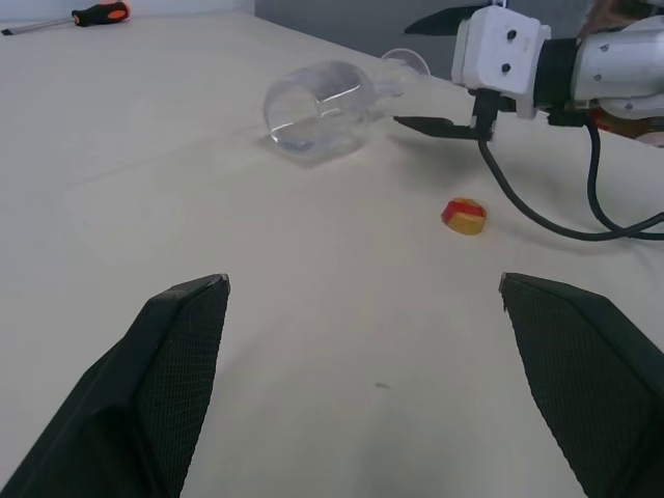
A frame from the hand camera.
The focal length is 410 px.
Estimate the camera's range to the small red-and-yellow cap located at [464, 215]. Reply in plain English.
I'd estimate 28.7 centimetres.

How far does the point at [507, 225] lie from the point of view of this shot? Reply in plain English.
30.5 centimetres or so.

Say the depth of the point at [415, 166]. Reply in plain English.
Roughly 35.9 centimetres.

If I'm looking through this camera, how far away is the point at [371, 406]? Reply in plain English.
Close to 17.3 centimetres.

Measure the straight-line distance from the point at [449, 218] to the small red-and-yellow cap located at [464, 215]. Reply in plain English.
1.0 centimetres

